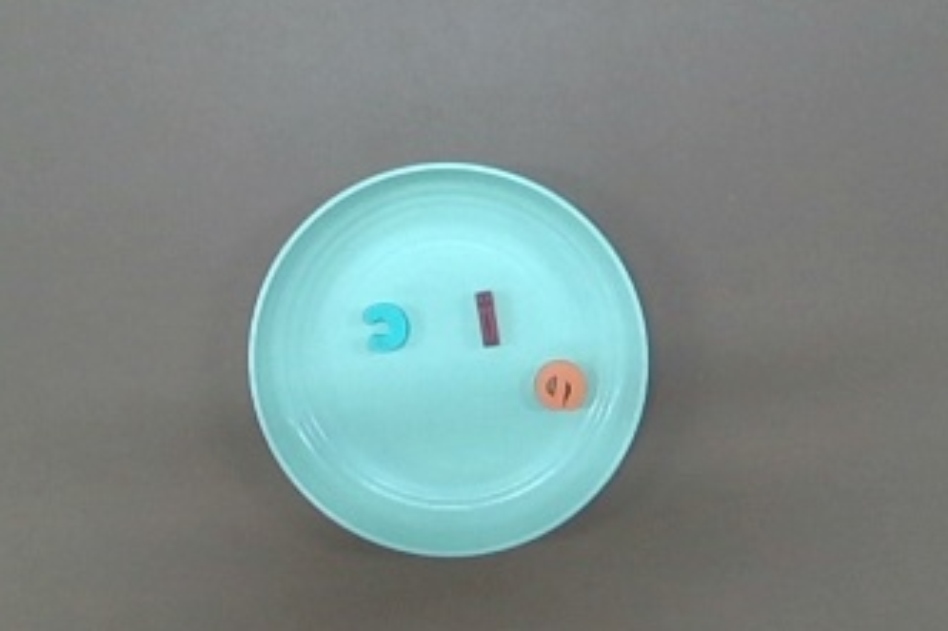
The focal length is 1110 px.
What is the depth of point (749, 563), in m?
0.578
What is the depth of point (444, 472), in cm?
56.8
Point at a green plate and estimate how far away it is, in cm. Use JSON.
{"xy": [429, 446], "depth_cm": 56.7}
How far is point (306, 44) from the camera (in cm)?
55.5
